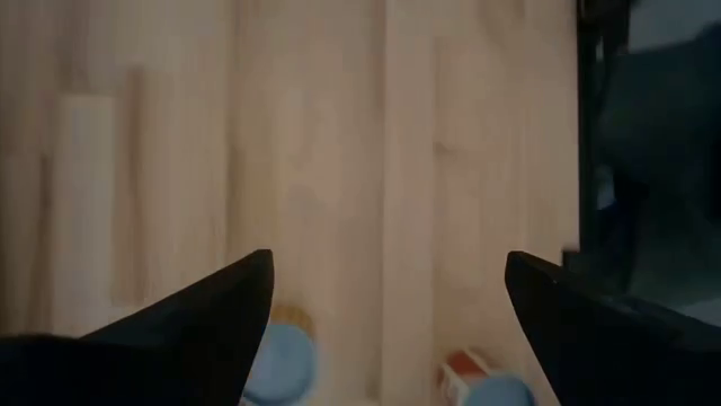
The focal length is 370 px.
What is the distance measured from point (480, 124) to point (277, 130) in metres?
0.193

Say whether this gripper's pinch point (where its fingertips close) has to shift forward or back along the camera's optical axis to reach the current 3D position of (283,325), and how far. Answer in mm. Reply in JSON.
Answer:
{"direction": "forward", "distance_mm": 165}

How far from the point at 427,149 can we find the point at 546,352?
0.273 metres

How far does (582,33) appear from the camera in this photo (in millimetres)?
367

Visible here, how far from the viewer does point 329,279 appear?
329 millimetres

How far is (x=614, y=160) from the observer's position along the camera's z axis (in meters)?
0.369

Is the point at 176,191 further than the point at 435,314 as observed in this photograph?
No

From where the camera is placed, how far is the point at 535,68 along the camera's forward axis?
0.364 metres

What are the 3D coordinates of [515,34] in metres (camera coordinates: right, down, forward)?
(0.152, -0.172, 0.361)

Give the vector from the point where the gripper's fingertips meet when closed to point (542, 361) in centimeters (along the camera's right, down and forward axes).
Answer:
(3.4, 1.9, -2.0)

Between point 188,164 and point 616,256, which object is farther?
point 616,256

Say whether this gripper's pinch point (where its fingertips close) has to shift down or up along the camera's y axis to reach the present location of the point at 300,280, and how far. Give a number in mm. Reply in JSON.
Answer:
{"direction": "down", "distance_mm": 46}

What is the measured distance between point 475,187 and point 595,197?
13.1 centimetres

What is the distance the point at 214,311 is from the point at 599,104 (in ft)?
1.367

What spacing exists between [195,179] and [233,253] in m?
0.071

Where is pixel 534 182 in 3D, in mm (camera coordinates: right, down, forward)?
(171, -25, 362)

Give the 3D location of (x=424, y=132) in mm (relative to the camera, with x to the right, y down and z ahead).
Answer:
(58, -70, 345)

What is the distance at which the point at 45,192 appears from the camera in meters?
0.295

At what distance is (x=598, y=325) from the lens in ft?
0.233

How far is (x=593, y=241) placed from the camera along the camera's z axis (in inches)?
14.45

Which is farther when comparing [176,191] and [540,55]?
[540,55]

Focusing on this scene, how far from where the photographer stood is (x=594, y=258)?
36.3cm

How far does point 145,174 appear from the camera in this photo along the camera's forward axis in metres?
0.307

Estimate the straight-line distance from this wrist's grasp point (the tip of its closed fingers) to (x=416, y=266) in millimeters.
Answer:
238

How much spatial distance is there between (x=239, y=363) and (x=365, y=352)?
26.8 centimetres
